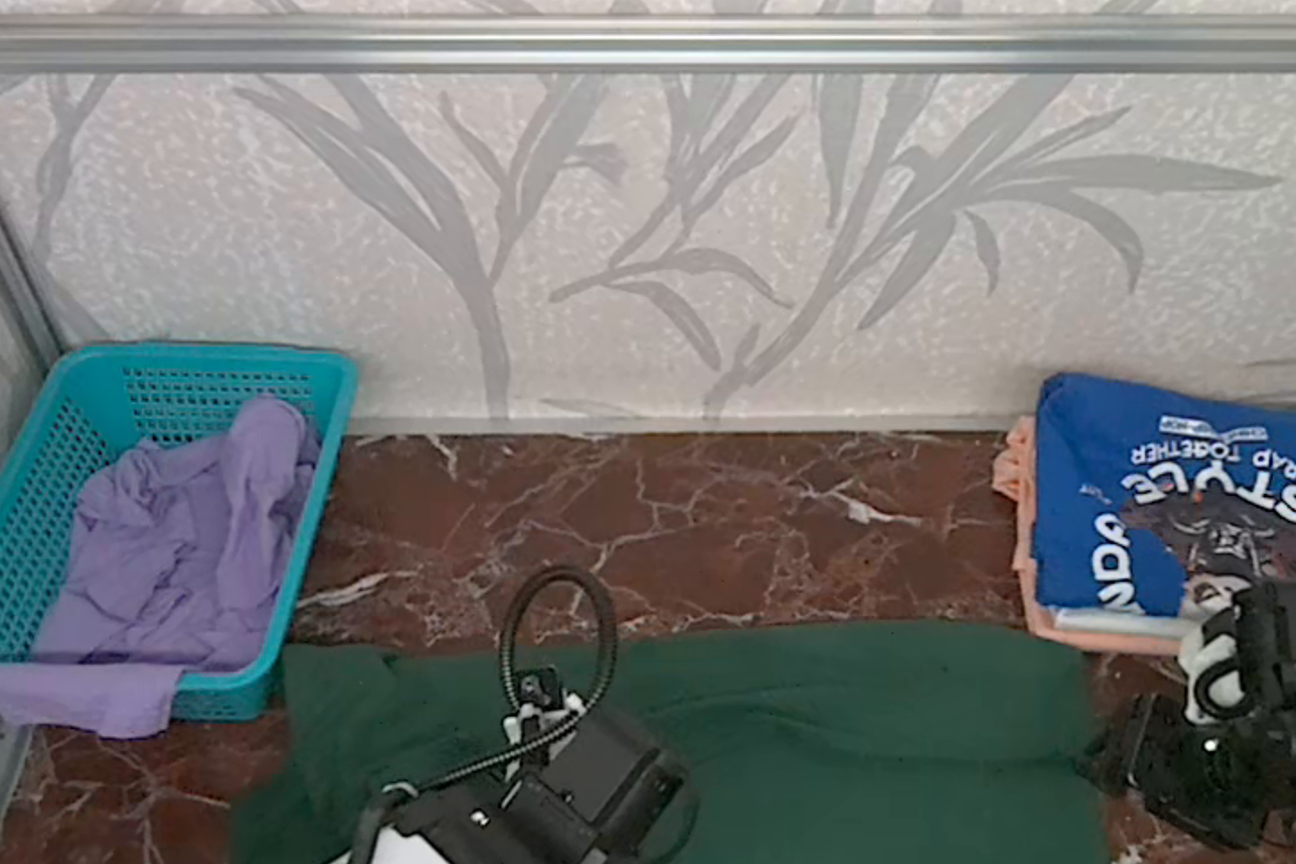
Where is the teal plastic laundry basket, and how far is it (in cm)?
(0, 606), 103.9 cm
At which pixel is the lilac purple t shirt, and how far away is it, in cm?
(180, 557), 112.2 cm
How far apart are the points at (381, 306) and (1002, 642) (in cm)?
61.3
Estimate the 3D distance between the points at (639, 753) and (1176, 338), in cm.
79.1
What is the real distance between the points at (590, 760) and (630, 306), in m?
0.60
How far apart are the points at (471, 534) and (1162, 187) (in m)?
0.66
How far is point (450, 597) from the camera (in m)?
1.12
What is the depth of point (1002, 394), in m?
1.27
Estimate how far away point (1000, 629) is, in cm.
109.2
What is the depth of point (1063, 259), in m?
1.16
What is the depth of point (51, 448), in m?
1.12
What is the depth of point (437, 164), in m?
1.07
